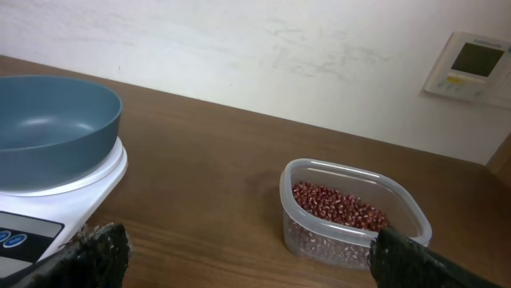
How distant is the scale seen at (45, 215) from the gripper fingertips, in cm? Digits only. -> 25.6
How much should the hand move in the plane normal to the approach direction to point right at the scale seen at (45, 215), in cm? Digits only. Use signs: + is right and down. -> [-20.3, 9.6]
